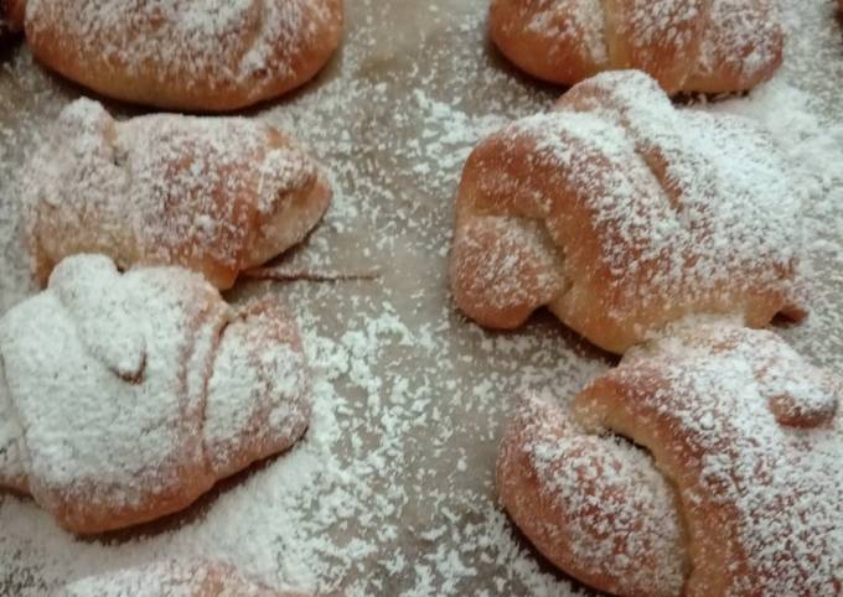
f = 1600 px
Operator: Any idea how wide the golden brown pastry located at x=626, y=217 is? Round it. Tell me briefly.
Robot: 10 centimeters wide.
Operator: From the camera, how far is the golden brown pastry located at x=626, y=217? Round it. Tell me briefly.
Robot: The camera is 44 centimeters from the golden brown pastry located at x=626, y=217.
